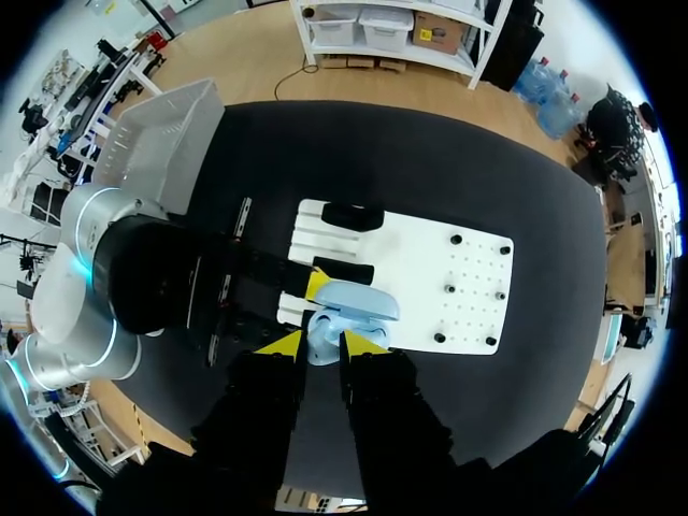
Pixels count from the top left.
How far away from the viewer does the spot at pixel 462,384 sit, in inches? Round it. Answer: 9 inches
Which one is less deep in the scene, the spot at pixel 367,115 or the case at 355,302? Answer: the case at 355,302
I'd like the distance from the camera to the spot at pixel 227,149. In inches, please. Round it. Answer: 12 inches
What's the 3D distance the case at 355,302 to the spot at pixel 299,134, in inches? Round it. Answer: 11 inches
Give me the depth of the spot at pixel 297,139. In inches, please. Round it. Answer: 12 inches
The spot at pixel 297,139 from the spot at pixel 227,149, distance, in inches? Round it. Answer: 5 inches
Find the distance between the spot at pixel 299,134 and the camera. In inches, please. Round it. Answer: 12 inches
